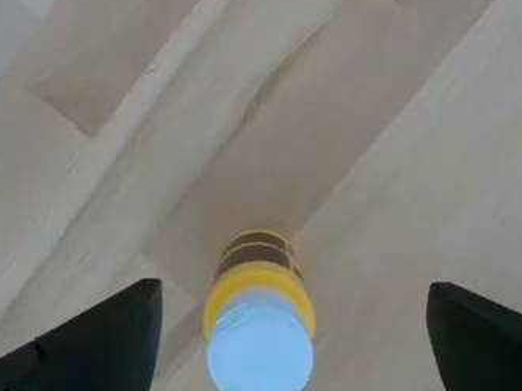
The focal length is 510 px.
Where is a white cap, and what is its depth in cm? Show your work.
Pixel: (261, 350)
Endpoints: (209, 348), (312, 348)
Size in the image = 312 - 209 = 103 px
True size: about 2.6 cm
Depth = focal length * true size / size in the image = 510 * 2.6 / 103 = 12.9 cm
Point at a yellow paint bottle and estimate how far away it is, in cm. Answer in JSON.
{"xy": [261, 310], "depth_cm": 13.0}
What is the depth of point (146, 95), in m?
0.216
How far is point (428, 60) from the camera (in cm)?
21.1
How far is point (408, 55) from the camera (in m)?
0.211
